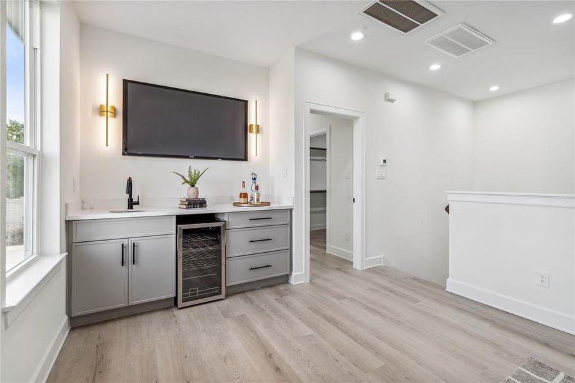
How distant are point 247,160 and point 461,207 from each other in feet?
8.26

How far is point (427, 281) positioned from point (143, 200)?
3.42m

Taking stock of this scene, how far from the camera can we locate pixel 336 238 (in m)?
4.51

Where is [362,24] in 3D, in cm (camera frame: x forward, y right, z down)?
(271, 75, -167)

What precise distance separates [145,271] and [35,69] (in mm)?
1691

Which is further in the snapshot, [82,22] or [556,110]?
[556,110]

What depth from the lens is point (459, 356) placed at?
185cm

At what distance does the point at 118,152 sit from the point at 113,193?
0.42 meters

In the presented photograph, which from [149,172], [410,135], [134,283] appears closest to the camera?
[134,283]

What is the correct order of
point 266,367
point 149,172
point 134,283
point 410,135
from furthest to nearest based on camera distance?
point 410,135, point 149,172, point 134,283, point 266,367

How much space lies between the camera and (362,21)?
2648 millimetres

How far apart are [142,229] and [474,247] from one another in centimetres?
324

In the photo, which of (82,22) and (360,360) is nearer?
(360,360)

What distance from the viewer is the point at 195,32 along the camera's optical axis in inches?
109

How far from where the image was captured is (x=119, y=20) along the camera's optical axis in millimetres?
2568

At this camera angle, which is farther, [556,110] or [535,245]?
[556,110]

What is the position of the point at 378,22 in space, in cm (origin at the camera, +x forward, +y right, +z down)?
(264, 89, -165)

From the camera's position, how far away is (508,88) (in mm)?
4570

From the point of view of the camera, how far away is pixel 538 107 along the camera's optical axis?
4.52 meters

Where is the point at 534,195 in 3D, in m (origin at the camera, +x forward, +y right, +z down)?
(2.35, 2.15, 0.03)

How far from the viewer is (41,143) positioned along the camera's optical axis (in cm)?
188

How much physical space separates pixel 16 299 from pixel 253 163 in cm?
259

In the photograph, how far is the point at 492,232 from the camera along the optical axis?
266cm
